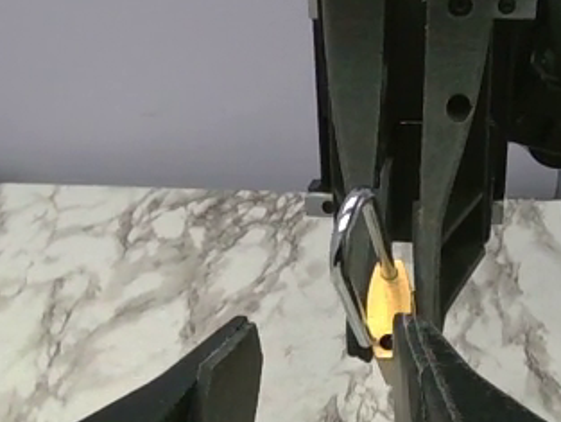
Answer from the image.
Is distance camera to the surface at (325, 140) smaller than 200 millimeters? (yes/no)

no

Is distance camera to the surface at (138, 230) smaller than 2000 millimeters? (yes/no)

yes

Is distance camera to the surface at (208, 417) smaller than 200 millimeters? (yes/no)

yes

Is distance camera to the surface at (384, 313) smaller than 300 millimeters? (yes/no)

yes

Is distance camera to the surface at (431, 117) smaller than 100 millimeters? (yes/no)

no

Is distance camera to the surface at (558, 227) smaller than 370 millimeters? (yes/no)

no

